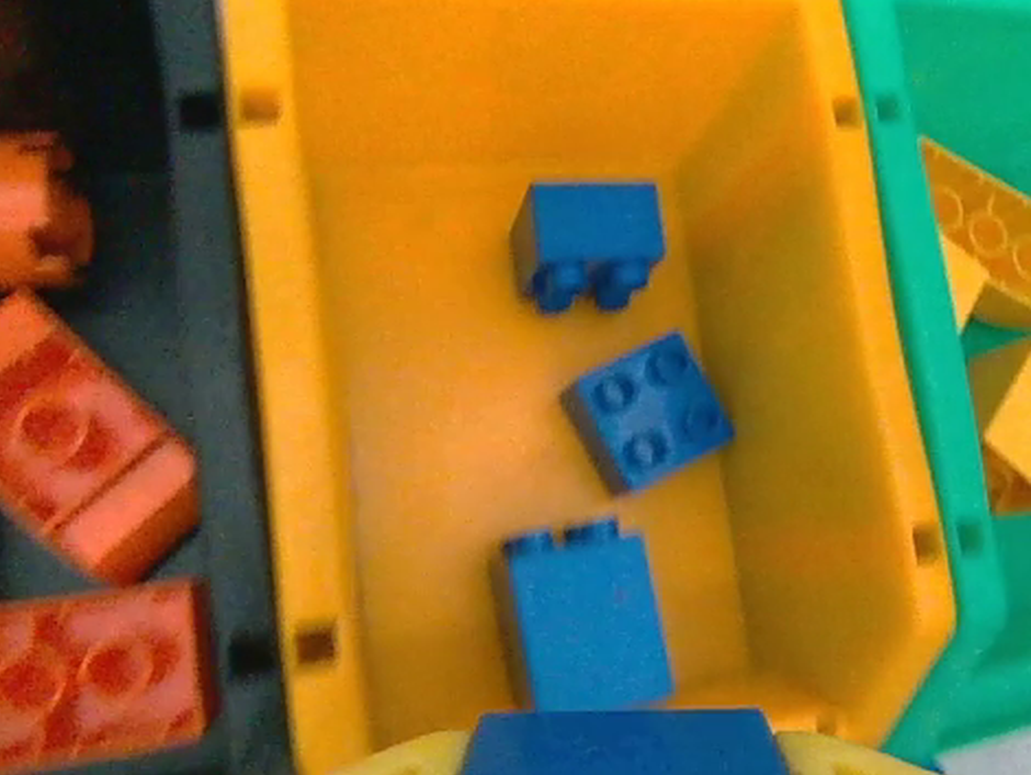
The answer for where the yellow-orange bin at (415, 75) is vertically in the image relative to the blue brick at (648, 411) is up.
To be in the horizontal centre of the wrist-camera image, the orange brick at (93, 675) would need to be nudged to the right.
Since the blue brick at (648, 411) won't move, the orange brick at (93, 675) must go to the right in the image to meet it.
